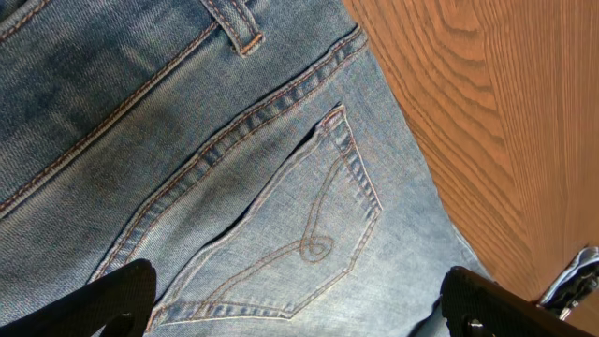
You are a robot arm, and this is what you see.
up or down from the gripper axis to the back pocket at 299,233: down
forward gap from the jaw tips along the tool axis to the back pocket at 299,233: 0.11 m
